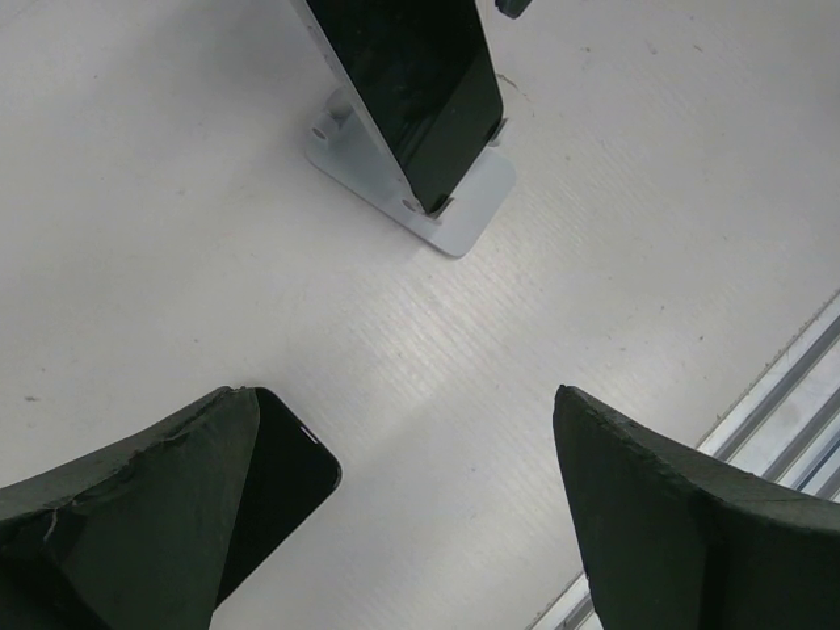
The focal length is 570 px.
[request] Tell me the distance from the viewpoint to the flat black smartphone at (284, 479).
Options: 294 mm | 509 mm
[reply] 294 mm
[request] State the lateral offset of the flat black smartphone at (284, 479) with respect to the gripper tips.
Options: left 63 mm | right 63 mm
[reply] left 63 mm
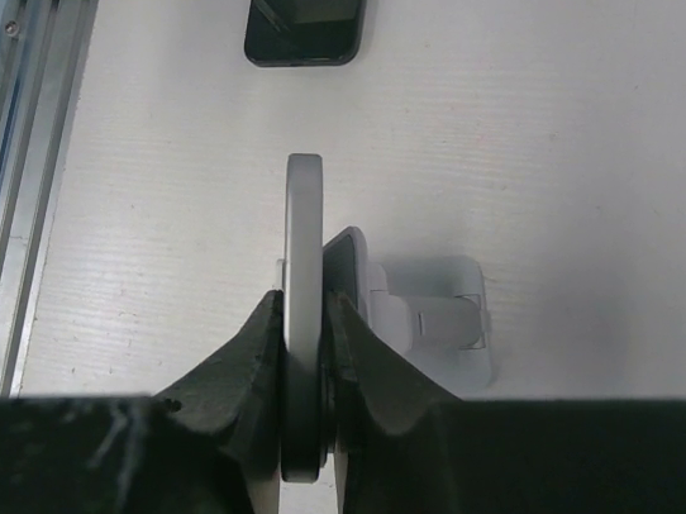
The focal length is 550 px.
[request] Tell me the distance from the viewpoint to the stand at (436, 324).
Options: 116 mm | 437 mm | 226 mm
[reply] 226 mm
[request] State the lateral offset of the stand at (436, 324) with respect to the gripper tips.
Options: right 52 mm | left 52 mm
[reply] right 52 mm
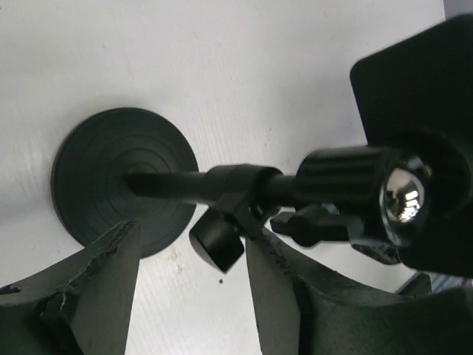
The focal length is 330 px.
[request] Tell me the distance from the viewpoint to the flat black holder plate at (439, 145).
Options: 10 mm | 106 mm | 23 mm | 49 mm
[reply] 106 mm
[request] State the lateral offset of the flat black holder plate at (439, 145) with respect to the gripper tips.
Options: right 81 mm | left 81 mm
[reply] right 81 mm
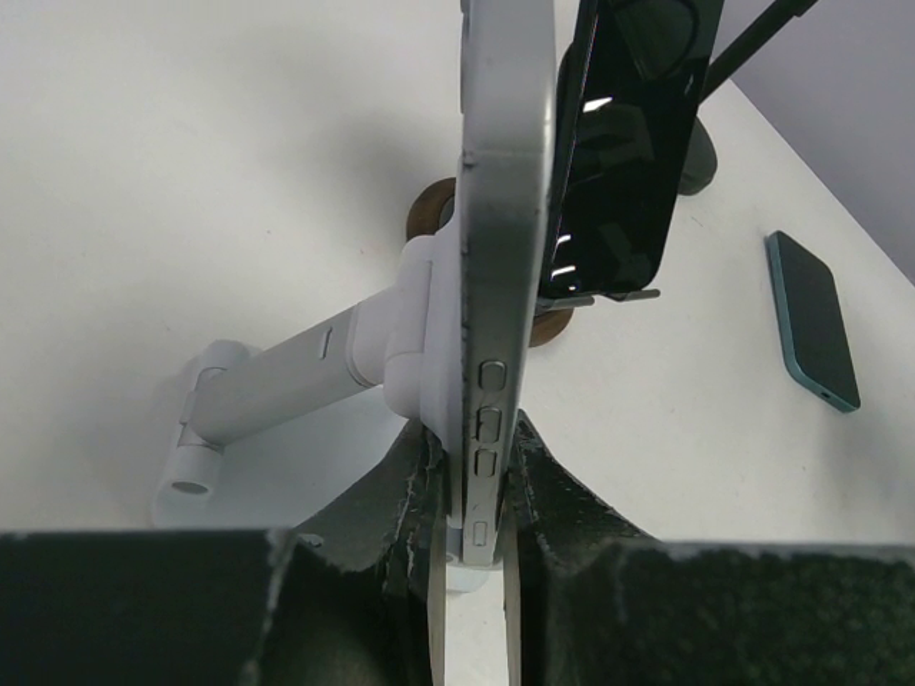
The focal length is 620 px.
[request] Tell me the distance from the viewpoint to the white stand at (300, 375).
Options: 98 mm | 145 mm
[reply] 145 mm
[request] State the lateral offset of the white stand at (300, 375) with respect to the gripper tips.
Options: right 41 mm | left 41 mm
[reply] left 41 mm
